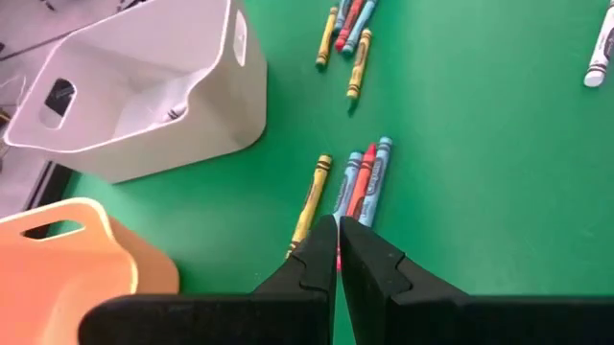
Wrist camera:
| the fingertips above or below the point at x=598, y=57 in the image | below |
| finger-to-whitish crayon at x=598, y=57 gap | 0.214 m |
